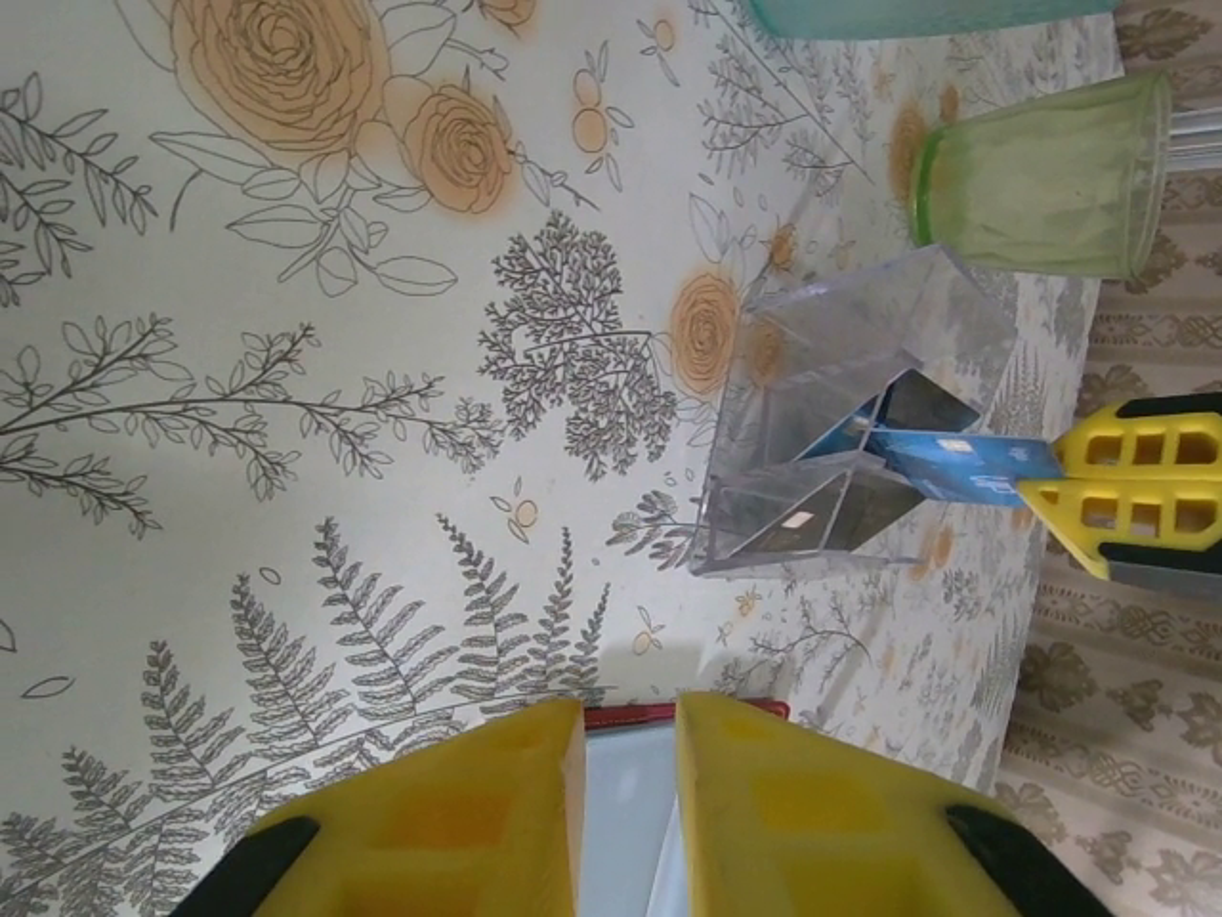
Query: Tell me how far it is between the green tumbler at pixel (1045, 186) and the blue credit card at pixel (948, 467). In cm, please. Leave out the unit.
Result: 14.5
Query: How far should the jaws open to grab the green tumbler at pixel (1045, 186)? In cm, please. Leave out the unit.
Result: 9.7
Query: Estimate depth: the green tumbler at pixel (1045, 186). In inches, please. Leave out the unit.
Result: 12.0
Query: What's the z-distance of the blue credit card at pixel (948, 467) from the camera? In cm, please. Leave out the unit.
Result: 25.0
